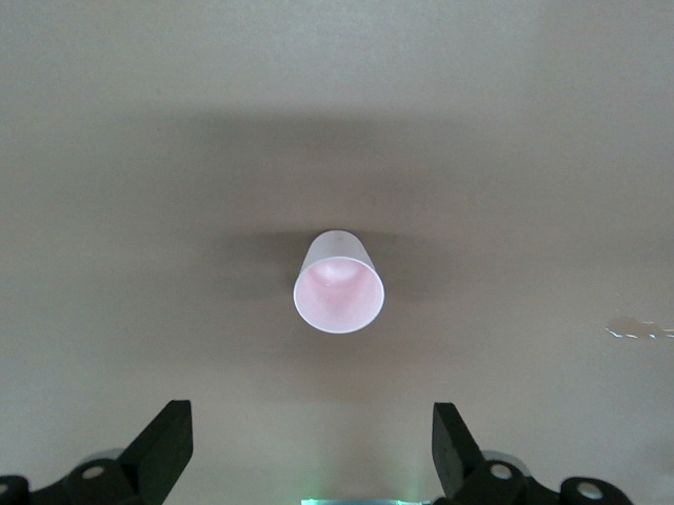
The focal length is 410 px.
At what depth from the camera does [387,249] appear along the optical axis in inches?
16.55

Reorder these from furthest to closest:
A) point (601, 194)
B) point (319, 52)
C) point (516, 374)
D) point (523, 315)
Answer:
point (516, 374) → point (523, 315) → point (601, 194) → point (319, 52)

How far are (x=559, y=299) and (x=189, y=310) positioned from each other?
1.351 ft

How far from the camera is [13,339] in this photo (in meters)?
0.451

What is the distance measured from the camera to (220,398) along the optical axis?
1.649ft

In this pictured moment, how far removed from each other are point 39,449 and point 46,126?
43.1cm

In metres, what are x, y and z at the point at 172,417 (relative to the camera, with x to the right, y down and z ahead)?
(-0.056, 0.053, 0.135)

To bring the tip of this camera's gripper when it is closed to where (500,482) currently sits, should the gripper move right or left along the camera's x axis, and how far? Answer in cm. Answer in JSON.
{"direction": "right", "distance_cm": 5.0}

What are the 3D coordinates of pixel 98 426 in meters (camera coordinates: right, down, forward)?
(-0.309, 0.217, 0.518)

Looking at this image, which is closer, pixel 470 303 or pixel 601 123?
pixel 601 123

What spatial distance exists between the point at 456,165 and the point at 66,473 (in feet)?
2.103

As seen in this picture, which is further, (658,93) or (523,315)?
(523,315)

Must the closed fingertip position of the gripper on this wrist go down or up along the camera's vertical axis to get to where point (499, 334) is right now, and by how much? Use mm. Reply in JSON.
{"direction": "down", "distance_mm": 28}

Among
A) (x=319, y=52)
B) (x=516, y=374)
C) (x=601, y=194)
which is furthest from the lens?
(x=516, y=374)

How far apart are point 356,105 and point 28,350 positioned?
450 millimetres

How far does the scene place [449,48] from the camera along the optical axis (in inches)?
13.29

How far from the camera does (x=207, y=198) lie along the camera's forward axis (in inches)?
15.24

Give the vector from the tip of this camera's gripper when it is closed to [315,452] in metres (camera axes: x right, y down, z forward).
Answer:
(-0.024, 0.205, 0.390)

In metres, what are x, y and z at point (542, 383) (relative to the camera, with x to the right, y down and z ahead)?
(0.257, 0.160, 0.514)

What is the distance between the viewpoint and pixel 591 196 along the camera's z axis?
0.402 m

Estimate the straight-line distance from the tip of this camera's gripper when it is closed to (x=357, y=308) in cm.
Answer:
21.6

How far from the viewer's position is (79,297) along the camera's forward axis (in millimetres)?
430

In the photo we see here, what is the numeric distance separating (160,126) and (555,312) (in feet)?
1.493

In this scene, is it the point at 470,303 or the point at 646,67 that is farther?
the point at 470,303

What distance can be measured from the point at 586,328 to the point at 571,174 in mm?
197

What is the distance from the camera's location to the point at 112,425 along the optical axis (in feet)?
1.698

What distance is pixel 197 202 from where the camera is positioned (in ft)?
1.276
